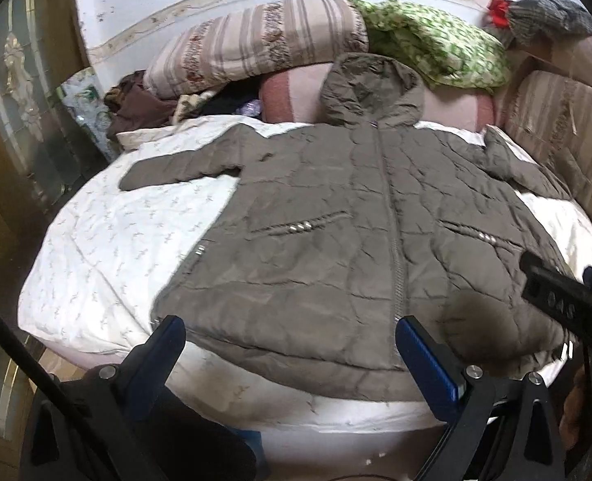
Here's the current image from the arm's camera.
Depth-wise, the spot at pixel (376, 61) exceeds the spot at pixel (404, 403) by 0.368 m.
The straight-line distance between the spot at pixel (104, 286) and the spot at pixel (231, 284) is 0.224 m.
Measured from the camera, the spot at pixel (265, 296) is 0.237 m away.
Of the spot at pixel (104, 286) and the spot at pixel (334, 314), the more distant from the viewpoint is the spot at pixel (104, 286).
